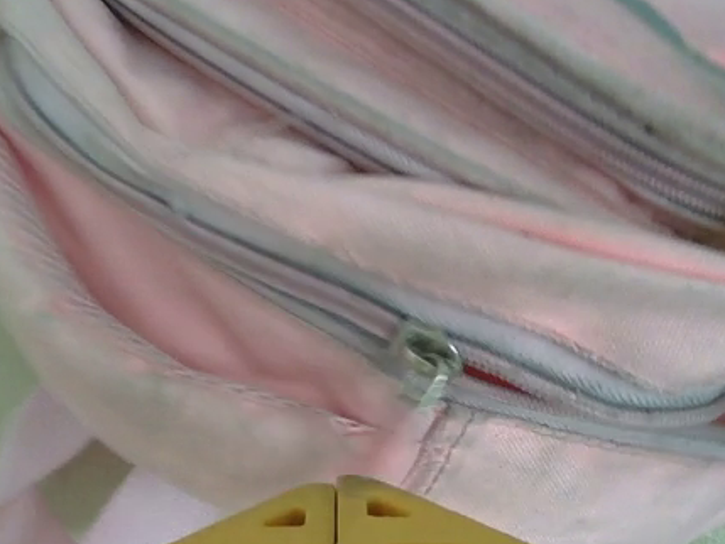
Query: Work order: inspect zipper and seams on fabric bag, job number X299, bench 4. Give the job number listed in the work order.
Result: X299
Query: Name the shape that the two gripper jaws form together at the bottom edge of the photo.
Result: Triangle
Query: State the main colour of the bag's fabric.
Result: The bag's fabric is mainly pale pink.
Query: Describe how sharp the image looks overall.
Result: Soft and slightly blurry
Query: How far are pixel x=65, y=472 and the student bag @ x=468, y=255 from each other? Reply in plain English.
Result: It's about 12.9 centimetres.
